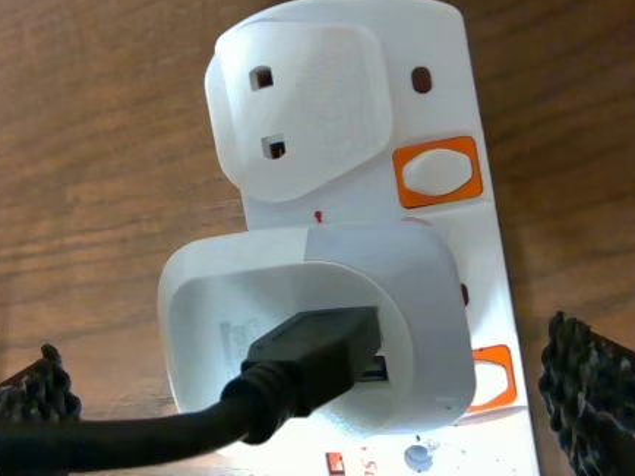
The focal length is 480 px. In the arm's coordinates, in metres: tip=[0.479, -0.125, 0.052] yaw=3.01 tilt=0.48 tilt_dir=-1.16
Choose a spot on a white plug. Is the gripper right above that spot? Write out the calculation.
White plug: pixel (297, 88)
Going straight down, the gripper lands at: (340, 315)
Error right in the image ≈ -0.006 m
Error up in the image ≈ 0.066 m
Image right, in the arm's axes = (cos(yaw), sin(yaw)) = (cos(3.01), sin(3.01)) = (-0.991, 0.131)
Image up, in the arm's axes = (-sin(yaw), cos(yaw)) = (-0.131, -0.991)
Move = error right × image right + error up × image up = -0.006 × (-0.991, 0.131) + 0.066 × (-0.131, -0.991) = (-0.003, -0.066) m
Goal = tip + move = (0.479, -0.125) + (-0.003, -0.066) = (0.476, -0.191) m
Distance to move = √((-0.003)² + (-0.066)²) = 0.066 m
Lined up (within 0.02 m)? 0.066 ≥ 0.02, so no
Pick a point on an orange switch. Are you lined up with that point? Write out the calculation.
Orange switch: pixel (436, 169)
Going straight down, the gripper lands at: (340, 315)
Error right in the image ≈ 0.028 m
Error up in the image ≈ 0.045 m
Image right, in the arm's axes = (cos(yaw), sin(yaw)) = (cos(3.01), sin(3.01)) = (-0.991, 0.131)
Image up, in the arm's axes = (-sin(yaw), cos(yaw)) = (-0.131, -0.991)
Move = error right × image right + error up × image up = 0.028 × (-0.991, 0.131) + 0.045 × (-0.131, -0.991) = (-0.034, -0.041) m
Goal = tip + move = (0.479, -0.125) + (-0.034, -0.041) = (0.445, -0.166) m
Distance to move = √((-0.034)² + (-0.041)²) = 0.053 m
Lined up (within 0.02 m)? 0.053 ≥ 0.02, so no
